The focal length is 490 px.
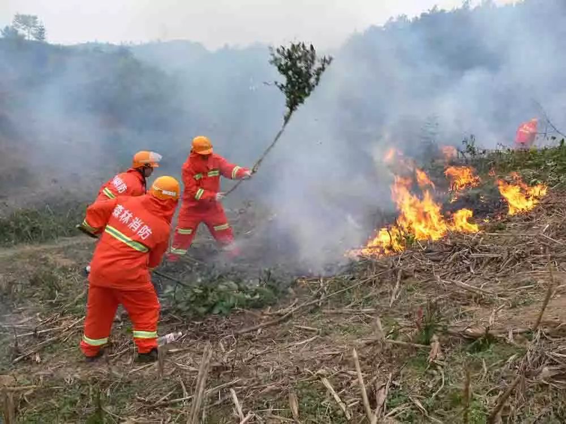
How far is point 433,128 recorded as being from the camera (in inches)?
490

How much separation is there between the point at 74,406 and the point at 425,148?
9.56 meters

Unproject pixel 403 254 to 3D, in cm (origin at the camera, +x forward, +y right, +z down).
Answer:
(561, 138, 48)

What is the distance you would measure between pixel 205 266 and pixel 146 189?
4.67ft

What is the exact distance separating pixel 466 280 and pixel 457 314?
2.74 feet

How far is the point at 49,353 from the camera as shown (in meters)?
4.45

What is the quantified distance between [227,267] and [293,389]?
2.95m

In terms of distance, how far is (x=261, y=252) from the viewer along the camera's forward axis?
22.3ft

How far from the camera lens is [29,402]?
3643 millimetres

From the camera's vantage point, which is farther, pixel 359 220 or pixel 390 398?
pixel 359 220

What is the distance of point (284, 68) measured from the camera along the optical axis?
18.9 ft

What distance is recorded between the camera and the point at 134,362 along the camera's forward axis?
4.17m

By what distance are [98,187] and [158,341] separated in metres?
7.24

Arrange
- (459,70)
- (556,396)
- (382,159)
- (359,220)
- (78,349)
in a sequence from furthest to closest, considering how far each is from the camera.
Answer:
1. (459,70)
2. (382,159)
3. (359,220)
4. (78,349)
5. (556,396)

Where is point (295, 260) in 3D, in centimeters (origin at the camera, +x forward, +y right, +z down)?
(626, 16, 62)

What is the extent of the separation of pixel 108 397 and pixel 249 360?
3.49 feet

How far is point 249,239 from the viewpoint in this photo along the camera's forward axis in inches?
291

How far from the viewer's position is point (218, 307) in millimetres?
4887

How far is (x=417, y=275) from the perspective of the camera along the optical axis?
16.6 feet

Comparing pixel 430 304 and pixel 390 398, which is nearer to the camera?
pixel 390 398

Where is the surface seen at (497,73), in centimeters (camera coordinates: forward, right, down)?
(1512, 662, -428)

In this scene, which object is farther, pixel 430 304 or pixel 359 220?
pixel 359 220

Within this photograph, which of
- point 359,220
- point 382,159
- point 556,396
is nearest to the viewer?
point 556,396
